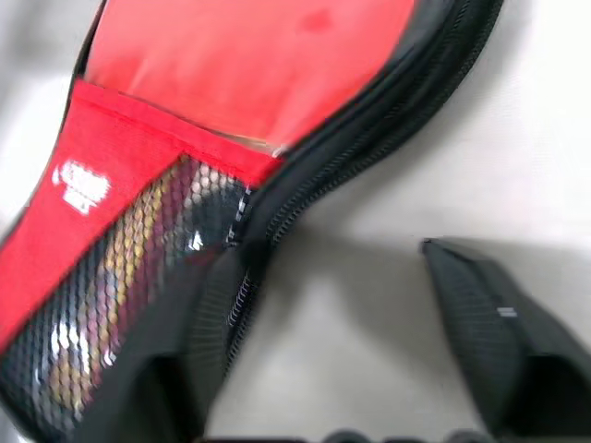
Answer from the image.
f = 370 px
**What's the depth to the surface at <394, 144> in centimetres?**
~10.4 centimeters

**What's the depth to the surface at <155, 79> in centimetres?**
~13.4 centimeters

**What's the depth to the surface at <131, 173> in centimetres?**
~12.7 centimeters

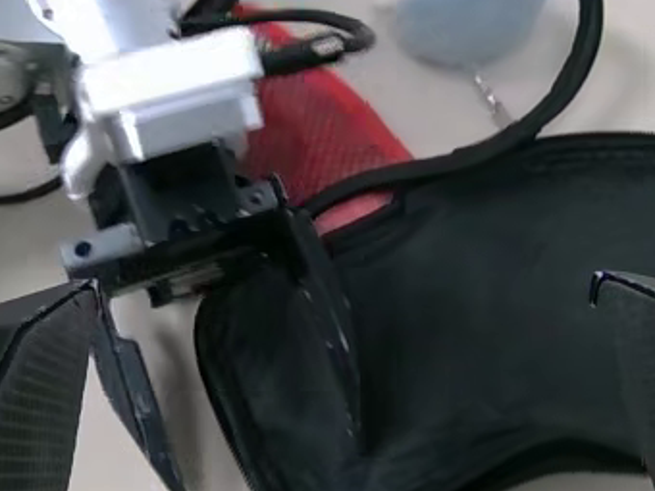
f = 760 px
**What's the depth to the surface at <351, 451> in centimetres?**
~25.7 centimeters

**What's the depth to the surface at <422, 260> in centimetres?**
~31.7 centimeters

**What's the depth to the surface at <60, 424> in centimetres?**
~8.6 centimeters

